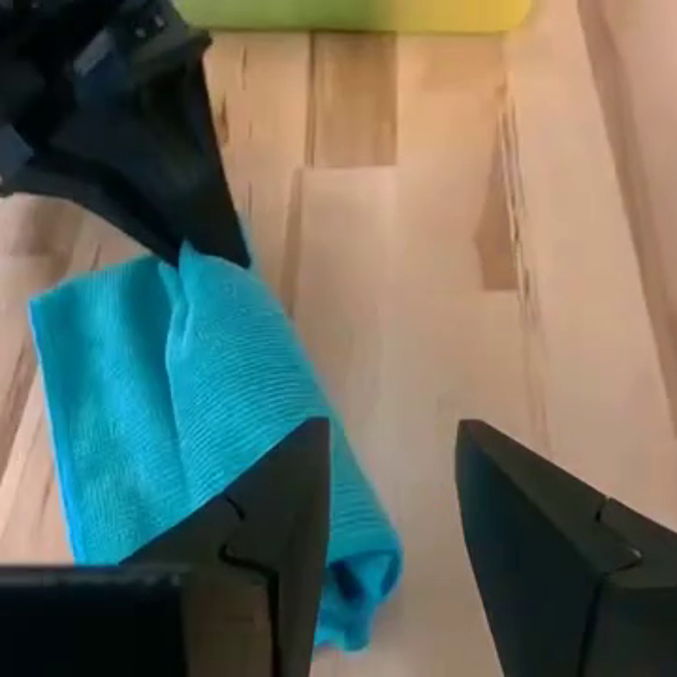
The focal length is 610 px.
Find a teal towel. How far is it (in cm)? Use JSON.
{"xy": [179, 375], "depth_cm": 19.3}
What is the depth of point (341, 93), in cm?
27.6
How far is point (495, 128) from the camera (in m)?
0.26
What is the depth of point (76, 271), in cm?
24.1
